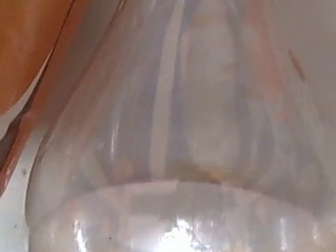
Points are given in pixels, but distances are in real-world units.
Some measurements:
the spot at (15, 119) to the spot at (322, 4) dist	7 centimetres.
the spot at (15, 119) z-depth	9 centimetres.
est. distance the spot at (10, 211) to the spot at (76, 44)	5 centimetres.
depth to the spot at (5, 104)	9 centimetres.
dist the spot at (5, 104) to the spot at (130, 199)	3 centimetres.
